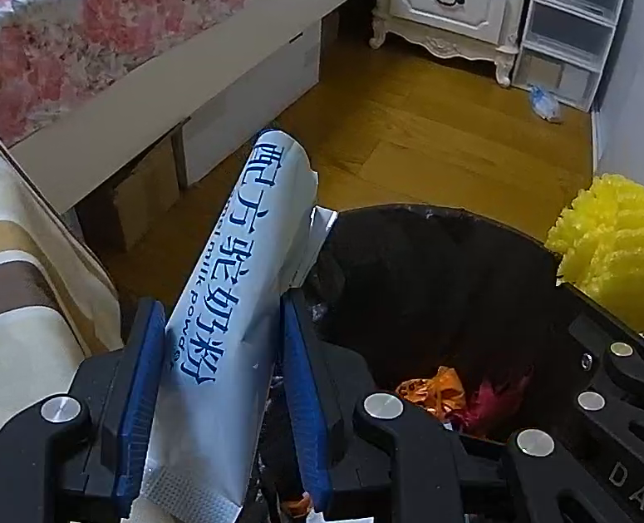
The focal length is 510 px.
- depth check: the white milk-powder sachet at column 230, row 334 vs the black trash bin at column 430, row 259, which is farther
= black trash bin
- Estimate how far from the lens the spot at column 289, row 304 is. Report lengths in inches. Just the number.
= 4.5
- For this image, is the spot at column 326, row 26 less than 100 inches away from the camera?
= Yes
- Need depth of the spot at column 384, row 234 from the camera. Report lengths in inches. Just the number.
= 13.6
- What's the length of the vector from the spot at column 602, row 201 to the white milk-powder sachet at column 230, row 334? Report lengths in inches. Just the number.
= 5.0
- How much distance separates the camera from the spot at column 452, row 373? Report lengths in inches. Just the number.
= 14.0
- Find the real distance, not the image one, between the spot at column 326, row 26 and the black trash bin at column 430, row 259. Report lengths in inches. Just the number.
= 55.5
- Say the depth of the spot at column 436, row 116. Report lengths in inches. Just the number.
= 57.8
